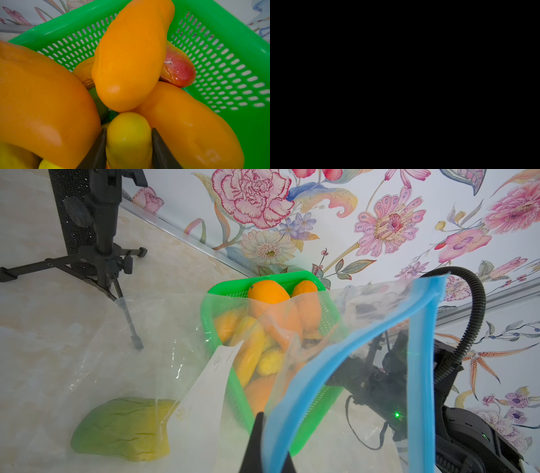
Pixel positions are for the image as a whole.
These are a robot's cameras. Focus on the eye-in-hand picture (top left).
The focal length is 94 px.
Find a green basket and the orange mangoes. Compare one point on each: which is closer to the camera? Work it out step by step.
Green basket: at (211, 17), depth ≈ 10.9 cm
Orange mangoes: at (131, 58), depth ≈ 7.9 cm
Compare the depths: 7.9 < 10.9
Answer: orange mangoes
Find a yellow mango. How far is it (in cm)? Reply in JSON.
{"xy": [128, 140], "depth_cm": 6.4}
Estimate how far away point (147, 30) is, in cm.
8.6
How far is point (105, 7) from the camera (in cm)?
12.9
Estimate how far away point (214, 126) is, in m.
0.092
